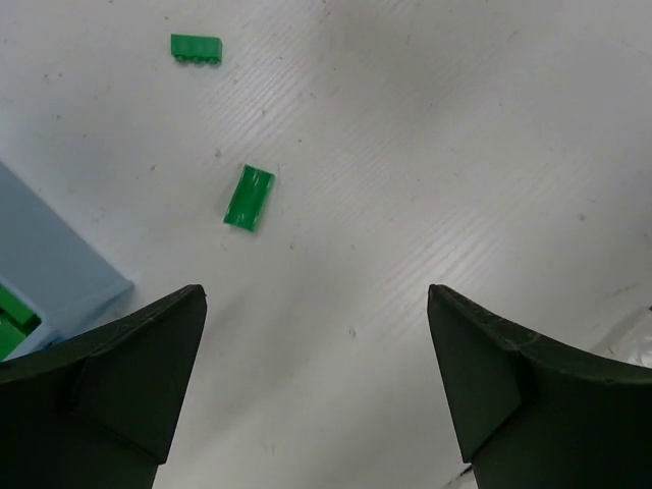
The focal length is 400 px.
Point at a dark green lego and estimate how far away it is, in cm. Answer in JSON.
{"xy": [188, 48], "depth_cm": 19.7}
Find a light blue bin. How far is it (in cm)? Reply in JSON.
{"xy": [51, 269], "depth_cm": 17.9}
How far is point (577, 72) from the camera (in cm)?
21.8
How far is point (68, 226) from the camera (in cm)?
21.0
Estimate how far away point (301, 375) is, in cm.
23.1
